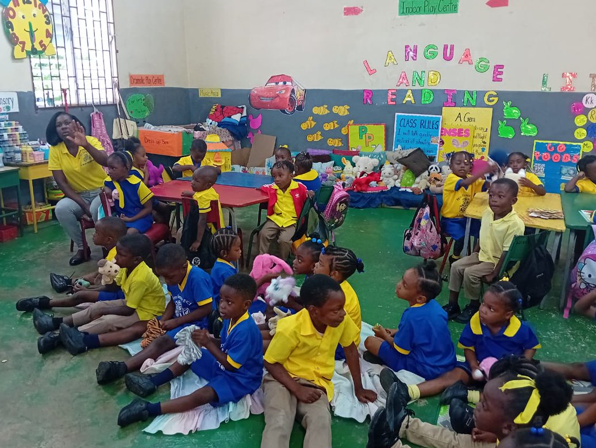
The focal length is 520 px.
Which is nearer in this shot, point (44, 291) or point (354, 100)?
point (44, 291)

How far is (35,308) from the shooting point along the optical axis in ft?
13.1

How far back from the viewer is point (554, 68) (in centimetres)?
729

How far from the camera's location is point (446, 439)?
8.42 feet

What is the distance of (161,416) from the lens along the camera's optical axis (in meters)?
2.86

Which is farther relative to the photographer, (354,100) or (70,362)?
(354,100)

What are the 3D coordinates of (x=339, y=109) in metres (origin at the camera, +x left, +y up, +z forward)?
(-0.71, 1.92, 8.73)

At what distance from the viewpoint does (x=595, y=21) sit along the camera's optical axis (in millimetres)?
6981

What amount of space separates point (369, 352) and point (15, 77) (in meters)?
5.78

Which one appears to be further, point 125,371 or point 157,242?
point 157,242

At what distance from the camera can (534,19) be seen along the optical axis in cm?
727

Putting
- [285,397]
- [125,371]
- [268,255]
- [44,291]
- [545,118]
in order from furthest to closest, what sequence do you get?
[545,118] → [44,291] → [268,255] → [125,371] → [285,397]

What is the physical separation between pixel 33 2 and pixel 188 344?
5.75 metres

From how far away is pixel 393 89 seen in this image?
8289 millimetres

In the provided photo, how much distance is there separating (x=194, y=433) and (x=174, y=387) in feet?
1.42

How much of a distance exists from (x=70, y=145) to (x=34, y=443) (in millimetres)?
3556

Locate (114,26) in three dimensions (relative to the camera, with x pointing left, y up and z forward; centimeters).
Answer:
(285, 306, 808)

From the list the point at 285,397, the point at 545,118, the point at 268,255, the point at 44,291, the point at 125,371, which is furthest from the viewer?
the point at 545,118

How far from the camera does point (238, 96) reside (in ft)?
31.1

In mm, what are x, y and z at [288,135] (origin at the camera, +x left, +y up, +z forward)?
(173, 1568, 9213)

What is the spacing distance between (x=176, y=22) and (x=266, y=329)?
7562 millimetres

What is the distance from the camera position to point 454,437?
8.42 feet

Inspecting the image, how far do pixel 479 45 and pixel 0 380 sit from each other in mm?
7263
